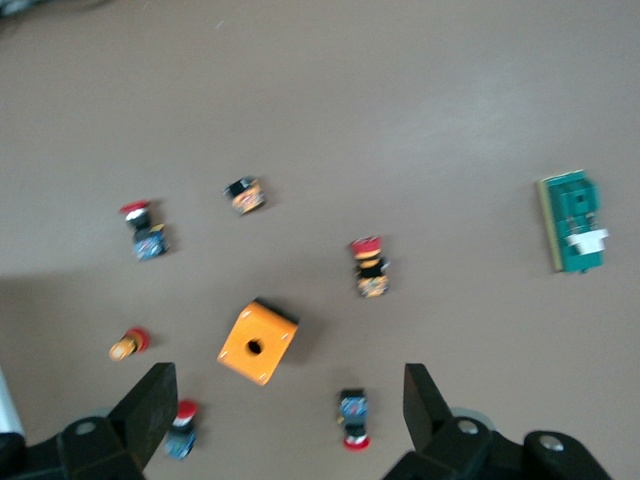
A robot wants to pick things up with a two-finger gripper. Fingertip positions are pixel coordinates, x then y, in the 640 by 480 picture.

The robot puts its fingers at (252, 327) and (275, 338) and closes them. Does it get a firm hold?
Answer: No

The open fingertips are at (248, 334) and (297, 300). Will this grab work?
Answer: No

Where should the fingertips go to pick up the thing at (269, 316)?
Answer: [[232, 321], [289, 355]]

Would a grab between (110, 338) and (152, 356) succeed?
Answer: Yes

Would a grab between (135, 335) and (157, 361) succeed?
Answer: No

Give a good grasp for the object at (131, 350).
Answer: [[122, 329], [141, 356]]

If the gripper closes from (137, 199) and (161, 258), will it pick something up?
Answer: Yes

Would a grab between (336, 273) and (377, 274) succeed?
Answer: No

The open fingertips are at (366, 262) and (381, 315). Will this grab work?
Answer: No

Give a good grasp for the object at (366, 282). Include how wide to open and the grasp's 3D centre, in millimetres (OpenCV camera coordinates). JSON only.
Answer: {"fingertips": [[350, 268], [393, 261]], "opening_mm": 58, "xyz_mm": [65, 28, 521]}

